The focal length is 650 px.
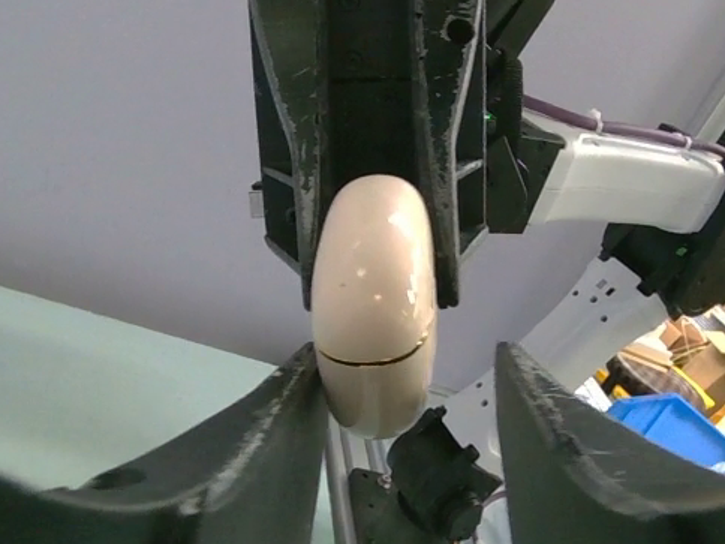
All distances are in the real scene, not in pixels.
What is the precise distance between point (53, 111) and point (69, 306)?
0.197 metres

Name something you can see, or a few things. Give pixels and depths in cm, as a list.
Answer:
- charging case (373,295): 11.5 cm

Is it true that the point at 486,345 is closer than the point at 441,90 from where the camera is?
No

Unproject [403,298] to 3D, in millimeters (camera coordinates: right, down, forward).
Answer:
(8, 5, 116)

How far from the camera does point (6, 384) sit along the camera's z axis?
572 millimetres

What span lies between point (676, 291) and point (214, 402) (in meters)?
0.451

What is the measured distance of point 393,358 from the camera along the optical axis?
0.117 metres

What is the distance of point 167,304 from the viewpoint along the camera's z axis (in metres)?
0.775

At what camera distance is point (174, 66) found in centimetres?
65.5

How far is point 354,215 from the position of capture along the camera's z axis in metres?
0.120

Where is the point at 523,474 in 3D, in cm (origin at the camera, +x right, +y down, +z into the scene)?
(2.4, 2.9, 9.2)

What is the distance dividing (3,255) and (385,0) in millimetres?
655

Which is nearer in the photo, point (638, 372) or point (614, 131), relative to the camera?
point (614, 131)

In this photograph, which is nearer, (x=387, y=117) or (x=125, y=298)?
(x=387, y=117)

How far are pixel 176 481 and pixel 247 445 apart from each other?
0.015 meters

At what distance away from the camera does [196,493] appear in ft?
0.221

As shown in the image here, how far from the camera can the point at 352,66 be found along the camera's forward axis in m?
0.201

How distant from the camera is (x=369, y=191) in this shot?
12.4 centimetres
